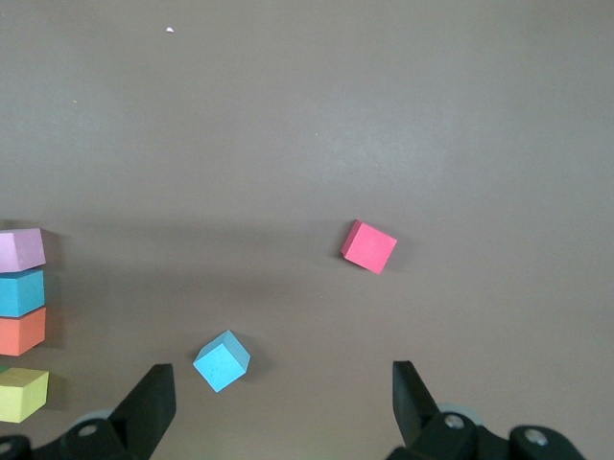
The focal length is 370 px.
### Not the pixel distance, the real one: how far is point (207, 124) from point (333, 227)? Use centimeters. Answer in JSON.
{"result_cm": 25.9}

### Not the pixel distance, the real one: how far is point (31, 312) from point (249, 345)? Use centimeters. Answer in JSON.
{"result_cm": 35.6}

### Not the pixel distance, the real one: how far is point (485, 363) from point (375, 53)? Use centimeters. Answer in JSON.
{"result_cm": 55.0}

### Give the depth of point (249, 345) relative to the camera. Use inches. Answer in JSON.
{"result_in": 24.9}

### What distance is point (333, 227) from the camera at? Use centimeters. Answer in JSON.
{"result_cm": 60.6}

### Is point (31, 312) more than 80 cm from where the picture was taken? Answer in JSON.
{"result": false}

